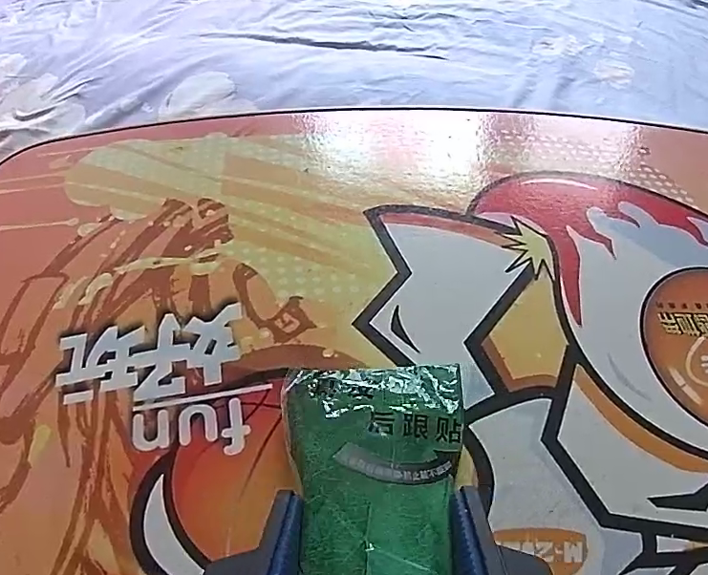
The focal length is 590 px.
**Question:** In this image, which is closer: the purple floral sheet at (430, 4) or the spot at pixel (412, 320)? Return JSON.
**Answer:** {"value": "spot at pixel (412, 320)"}

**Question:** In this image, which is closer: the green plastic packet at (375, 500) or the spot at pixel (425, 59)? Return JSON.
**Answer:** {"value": "green plastic packet at (375, 500)"}

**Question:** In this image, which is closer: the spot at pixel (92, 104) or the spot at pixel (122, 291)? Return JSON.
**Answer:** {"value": "spot at pixel (122, 291)"}

